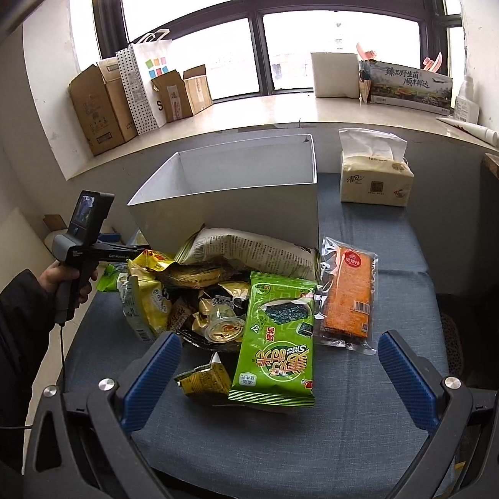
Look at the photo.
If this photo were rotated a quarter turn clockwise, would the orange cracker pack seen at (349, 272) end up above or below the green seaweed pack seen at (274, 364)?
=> below
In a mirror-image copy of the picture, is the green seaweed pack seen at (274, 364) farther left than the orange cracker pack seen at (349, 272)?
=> no
